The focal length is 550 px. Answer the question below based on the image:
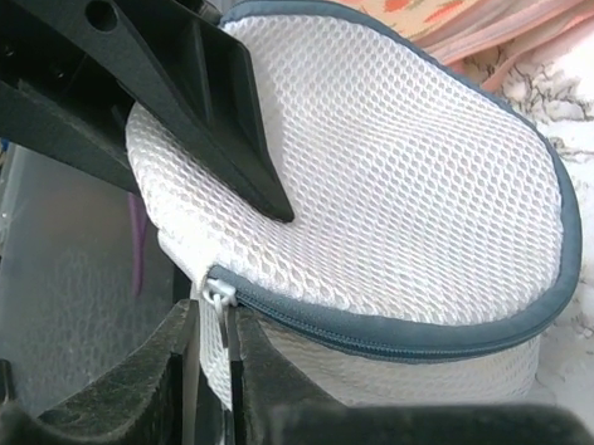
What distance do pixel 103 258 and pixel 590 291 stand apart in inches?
18.83

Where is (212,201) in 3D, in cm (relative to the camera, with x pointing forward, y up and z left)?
(16.0, 0.6, 2.5)

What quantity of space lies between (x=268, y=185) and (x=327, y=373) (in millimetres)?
61

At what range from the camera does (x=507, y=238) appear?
0.196 m

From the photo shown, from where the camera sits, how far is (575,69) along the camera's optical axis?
1.188 ft

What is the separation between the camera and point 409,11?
438 mm

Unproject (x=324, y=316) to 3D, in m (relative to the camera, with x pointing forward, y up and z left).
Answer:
(0.154, -0.026, -0.007)

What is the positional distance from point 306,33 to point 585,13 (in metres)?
0.239

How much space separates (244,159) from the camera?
0.552 ft

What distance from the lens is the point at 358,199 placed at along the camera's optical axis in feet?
0.620

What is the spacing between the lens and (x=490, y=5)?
1.226 feet

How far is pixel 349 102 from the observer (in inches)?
8.37

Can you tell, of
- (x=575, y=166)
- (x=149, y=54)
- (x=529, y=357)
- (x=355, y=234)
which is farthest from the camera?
(x=575, y=166)

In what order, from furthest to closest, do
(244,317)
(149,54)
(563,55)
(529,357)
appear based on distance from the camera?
(563,55) > (529,357) > (149,54) > (244,317)

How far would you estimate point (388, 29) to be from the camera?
0.229 meters

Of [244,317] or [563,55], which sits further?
[563,55]

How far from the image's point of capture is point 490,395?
210 mm

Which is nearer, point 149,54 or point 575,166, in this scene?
point 149,54

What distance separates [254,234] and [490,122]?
117 mm

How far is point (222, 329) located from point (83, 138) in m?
0.077

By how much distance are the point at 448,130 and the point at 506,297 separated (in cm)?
7.0

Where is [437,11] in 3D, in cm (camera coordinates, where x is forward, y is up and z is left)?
(41.7, 15.4, -10.1)

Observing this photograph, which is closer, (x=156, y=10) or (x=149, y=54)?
(x=149, y=54)
